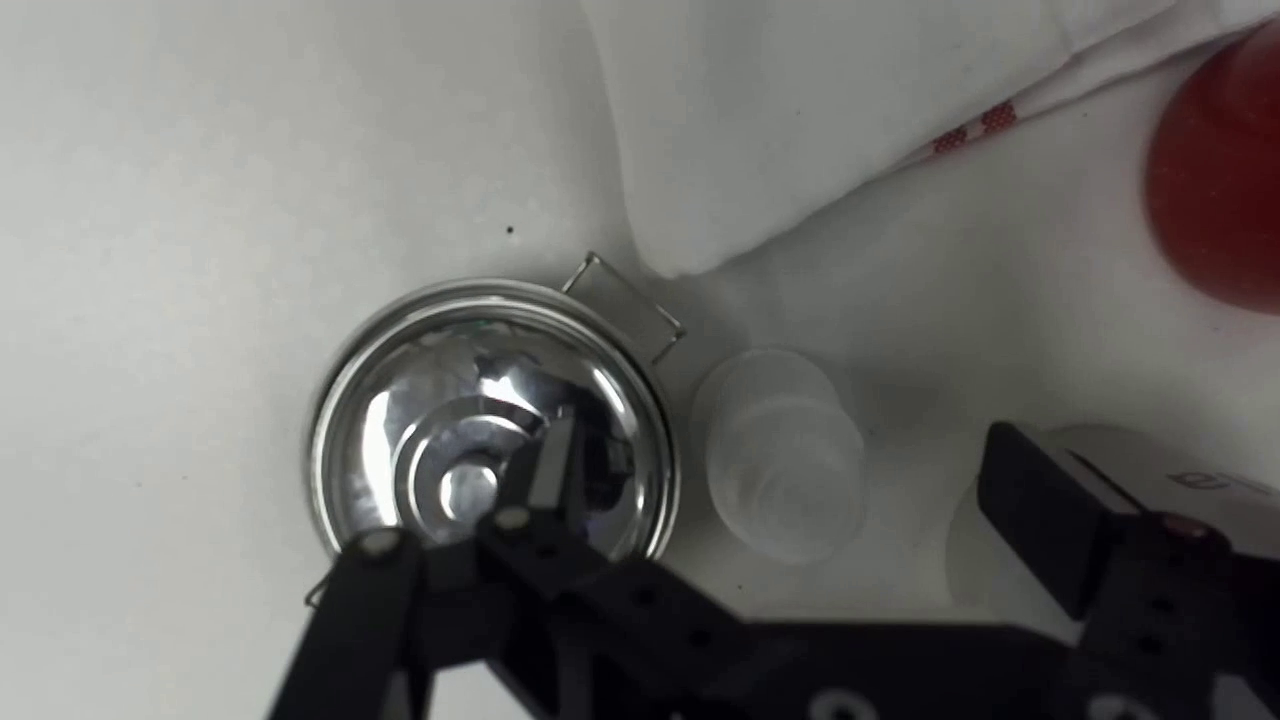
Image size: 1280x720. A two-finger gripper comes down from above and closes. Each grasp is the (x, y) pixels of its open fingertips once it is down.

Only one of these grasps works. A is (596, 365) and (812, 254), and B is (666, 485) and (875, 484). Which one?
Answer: B

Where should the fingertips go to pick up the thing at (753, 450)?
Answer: [[667, 497], [880, 391]]

